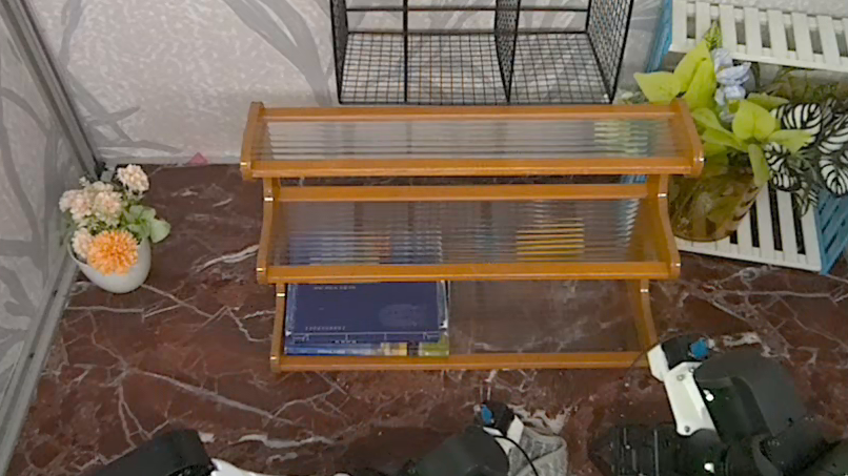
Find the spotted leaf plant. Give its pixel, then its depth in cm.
(843, 143), 89.9 cm
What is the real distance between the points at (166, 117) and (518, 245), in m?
0.579
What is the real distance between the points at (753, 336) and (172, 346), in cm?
77.4
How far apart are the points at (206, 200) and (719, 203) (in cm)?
76.6
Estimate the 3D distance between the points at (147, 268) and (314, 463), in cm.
37.2
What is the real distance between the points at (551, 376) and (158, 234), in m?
0.553
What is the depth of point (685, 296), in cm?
107.2
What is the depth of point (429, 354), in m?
0.976
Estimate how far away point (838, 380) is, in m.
0.989
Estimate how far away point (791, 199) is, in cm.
91.5
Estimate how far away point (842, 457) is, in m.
0.560
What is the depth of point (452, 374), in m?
0.997
